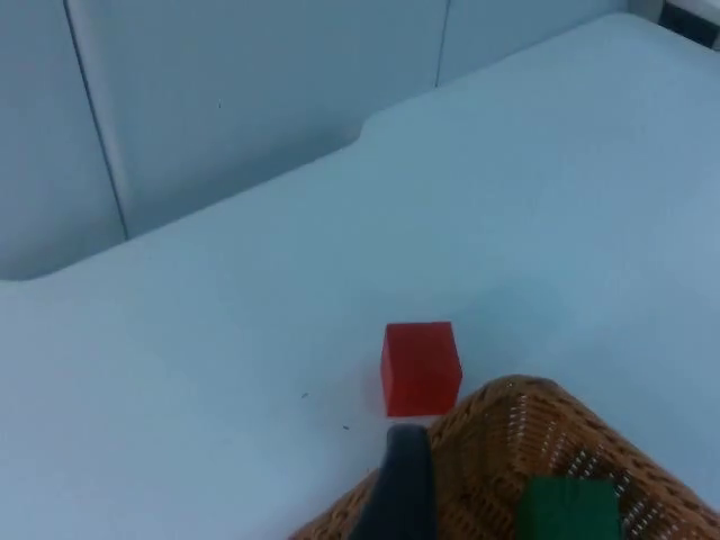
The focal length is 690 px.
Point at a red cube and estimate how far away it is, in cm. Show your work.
Location: (421, 362)
Edges: (420, 322), (423, 416)
Span in the image = √((423 − 420)² + (416 − 322)²) = 94 px
True span ≈ 6.7 cm
Distance = focal length × true span / span in the image = 690 × 6.7 / 94 = 49.2 cm
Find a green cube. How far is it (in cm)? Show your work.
Location: (558, 509)
Edges: (518, 508), (618, 508)
Span in the image = 618 − 518 = 100 px
True span ≈ 5.7 cm
Distance = focal length × true span / span in the image = 690 × 5.7 / 100 = 39.3 cm
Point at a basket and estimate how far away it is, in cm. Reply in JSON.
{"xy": [521, 428], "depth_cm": 45.4}
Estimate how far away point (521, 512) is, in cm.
41.5
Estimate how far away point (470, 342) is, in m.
0.55
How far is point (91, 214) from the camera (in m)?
0.61
